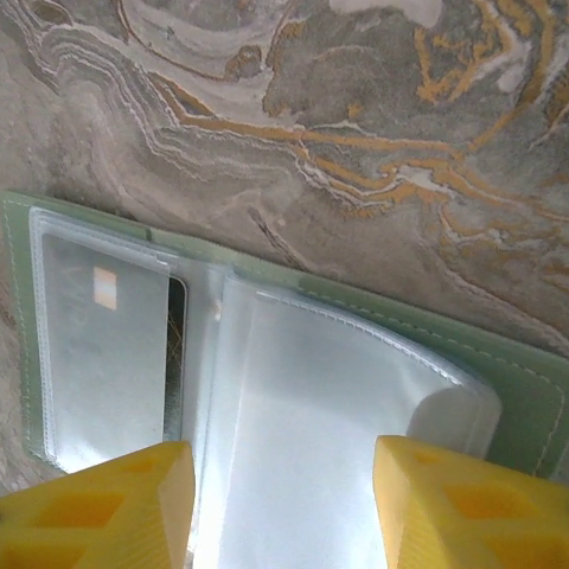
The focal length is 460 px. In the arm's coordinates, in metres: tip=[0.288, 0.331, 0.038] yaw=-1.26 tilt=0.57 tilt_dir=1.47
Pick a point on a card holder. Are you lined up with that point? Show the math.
Card holder: at (515, 366)
Spot straight below the gripper: (321, 421)
Error right in the image ~ 0.039 m
Error up in the image ~ 0.021 m
Image right, in the arm's axes = (cos(yaw), sin(yaw)) = (cos(-1.26), sin(-1.26)) = (0.306, -0.952)
Image up, in the arm's axes = (-sin(yaw), cos(yaw)) = (0.952, 0.306)
Move = error right * image right + error up * image up = 0.039 * (0.306, -0.952) + 0.021 * (0.952, 0.306) = (0.032, -0.031) m
New position = tip + move = (0.288, 0.331) + (0.032, -0.031) = (0.320, 0.300) m
Distance to move = sqrt(0.032**2 + (-0.031)**2) = 0.045 m
Lined up (within 0.02 m)? 0.045 >= 0.02, so no
